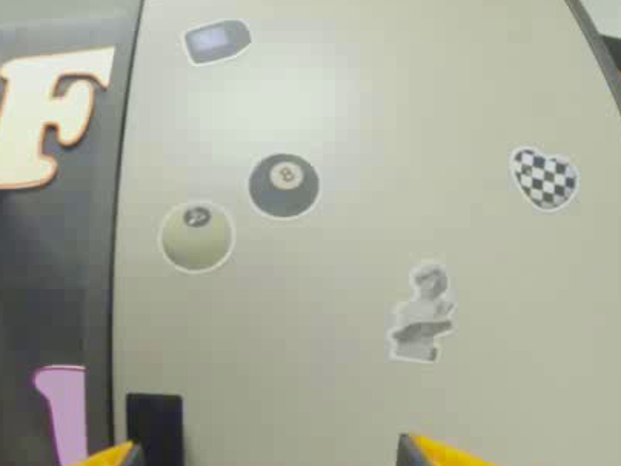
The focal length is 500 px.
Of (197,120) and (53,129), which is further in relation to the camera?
(53,129)

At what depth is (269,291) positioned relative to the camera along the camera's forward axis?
25.9 cm

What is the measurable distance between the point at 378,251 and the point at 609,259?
14.5 cm

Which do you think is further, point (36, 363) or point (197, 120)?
point (36, 363)

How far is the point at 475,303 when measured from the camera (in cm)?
25.8

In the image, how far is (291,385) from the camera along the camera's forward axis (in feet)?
0.795

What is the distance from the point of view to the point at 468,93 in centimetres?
30.3

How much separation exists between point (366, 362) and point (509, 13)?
306 mm

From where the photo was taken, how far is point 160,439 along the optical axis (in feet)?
0.752

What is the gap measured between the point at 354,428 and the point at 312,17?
0.977 ft

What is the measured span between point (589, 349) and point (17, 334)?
2.190 feet

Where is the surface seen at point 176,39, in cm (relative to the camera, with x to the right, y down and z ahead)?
(-9.1, -15.5, 31.7)

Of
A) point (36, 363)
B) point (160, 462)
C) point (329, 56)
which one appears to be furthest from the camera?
point (36, 363)

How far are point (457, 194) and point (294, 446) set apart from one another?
0.589 ft

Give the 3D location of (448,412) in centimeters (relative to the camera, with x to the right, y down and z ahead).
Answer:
(7.2, 10.5, 23.8)

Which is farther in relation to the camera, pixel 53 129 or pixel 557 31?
pixel 53 129

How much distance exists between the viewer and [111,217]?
272 mm

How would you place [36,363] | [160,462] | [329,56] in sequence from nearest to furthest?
1. [160,462]
2. [329,56]
3. [36,363]

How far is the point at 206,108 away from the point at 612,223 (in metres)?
0.265

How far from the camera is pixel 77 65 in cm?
72.4

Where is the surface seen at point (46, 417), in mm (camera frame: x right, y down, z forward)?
(-358, 290, 579)

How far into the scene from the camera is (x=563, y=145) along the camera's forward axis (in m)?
0.293

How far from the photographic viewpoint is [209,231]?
270mm
